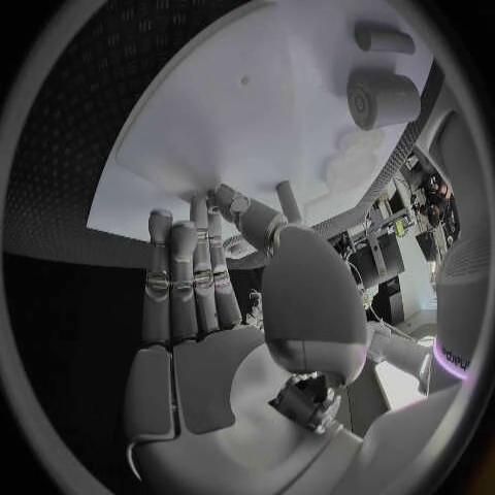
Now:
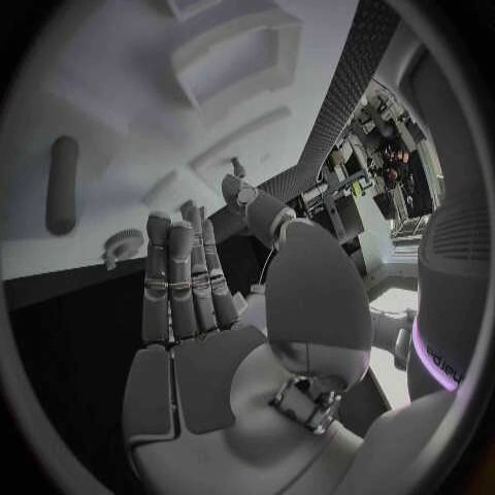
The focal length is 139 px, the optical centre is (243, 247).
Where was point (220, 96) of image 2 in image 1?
[336, 179]
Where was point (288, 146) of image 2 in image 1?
[352, 199]
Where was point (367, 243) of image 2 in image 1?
[407, 286]
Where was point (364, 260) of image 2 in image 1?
[403, 303]
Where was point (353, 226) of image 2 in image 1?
[394, 265]
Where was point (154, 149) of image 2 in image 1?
[299, 195]
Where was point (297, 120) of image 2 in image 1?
[362, 185]
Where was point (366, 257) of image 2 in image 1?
[405, 301]
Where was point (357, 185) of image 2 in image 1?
[399, 223]
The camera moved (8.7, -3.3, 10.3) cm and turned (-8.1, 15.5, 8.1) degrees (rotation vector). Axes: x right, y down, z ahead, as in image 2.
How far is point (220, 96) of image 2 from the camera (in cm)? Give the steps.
Match in image 1: (336, 179)
Lens distortion: too large to triangulate
Depth ≈ 7.4 cm
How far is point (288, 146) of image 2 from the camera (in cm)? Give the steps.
Match in image 1: (352, 199)
Lens distortion: too large to triangulate
Depth ≈ 18.2 cm
